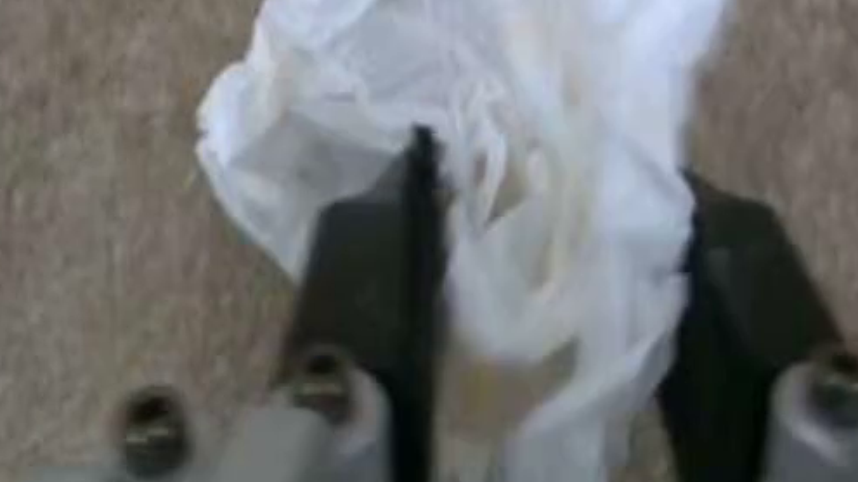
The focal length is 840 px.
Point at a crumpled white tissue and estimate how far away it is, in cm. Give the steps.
Location: (494, 84)
Opposite edges: (197, 127), (682, 262)
Apparent span = √((682 - 197)² + (262 - 127)²) = 503 px
Physical span ≈ 7.4 cm
Depth = focal length × physical span / apparent span = 840 × 7.4 / 503 = 12.4 cm
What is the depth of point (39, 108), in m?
0.133
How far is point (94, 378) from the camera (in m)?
0.126
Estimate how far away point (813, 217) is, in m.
0.137
